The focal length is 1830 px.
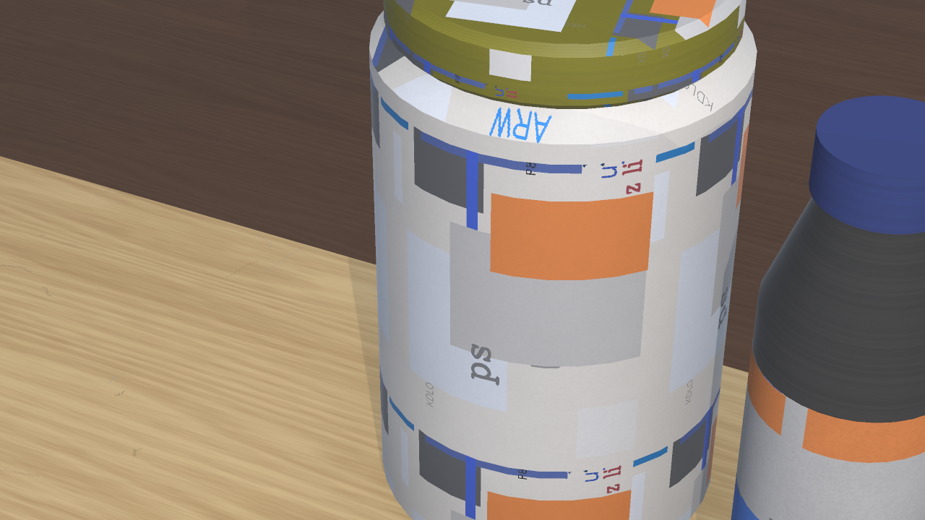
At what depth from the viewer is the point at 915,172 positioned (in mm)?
345

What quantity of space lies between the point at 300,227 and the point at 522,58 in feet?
5.53

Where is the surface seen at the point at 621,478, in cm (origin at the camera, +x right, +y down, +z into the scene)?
(3.7, 5.1, 42.5)

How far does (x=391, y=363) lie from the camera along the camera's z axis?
17.05 inches

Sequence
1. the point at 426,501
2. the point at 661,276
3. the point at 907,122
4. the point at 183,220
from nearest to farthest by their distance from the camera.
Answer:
1. the point at 907,122
2. the point at 661,276
3. the point at 426,501
4. the point at 183,220

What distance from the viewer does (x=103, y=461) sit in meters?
0.48

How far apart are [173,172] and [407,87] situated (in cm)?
177.5

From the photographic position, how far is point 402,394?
1.418 feet

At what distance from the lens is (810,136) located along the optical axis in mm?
2193

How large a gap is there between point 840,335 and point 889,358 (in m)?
0.01

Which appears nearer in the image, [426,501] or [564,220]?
[564,220]

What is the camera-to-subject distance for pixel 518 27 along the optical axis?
0.37 metres

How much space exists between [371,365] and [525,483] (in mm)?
99

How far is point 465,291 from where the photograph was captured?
397mm

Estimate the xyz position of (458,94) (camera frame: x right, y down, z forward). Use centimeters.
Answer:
(-0.1, -3.4, 37.5)

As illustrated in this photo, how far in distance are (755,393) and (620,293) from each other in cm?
3.5

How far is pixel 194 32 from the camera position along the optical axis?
239.9 cm

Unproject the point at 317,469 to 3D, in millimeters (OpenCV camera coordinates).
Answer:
(-38, 54, 476)

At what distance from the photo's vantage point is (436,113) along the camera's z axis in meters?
0.38

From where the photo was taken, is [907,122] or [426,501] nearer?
[907,122]

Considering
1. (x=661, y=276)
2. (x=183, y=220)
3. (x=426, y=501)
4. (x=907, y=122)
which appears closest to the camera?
(x=907, y=122)

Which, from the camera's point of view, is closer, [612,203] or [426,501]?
[612,203]

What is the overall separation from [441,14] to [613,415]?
102mm
